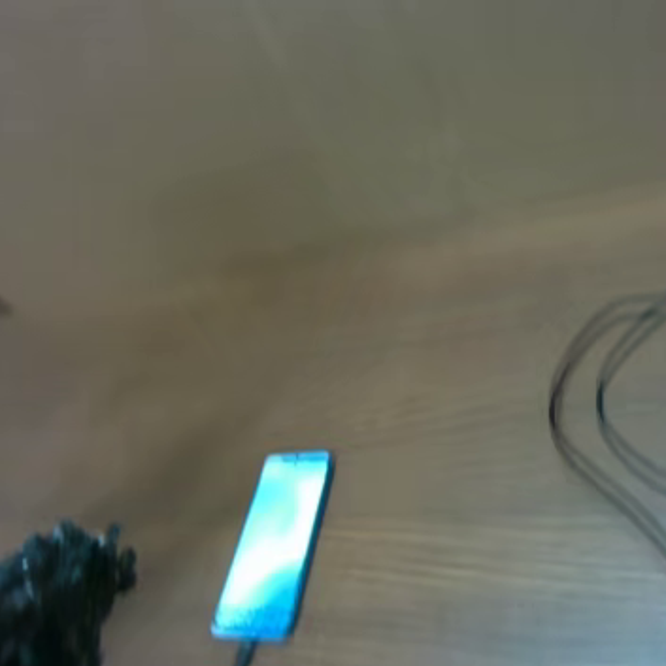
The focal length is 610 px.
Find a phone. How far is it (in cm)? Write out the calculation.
Position in the image: (266, 578)
Edges: (248, 639), (310, 451)
Size in pixels = sqrt((310 - 248)^2 + (639 - 451)^2) = 198 px
True size ≈ 16.6 cm
Depth = focal length * true size / size in pixels = 610 * 16.6 / 198 = 51.1 cm
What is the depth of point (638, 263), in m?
0.594
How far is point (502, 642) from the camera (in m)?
0.414
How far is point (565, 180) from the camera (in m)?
0.664
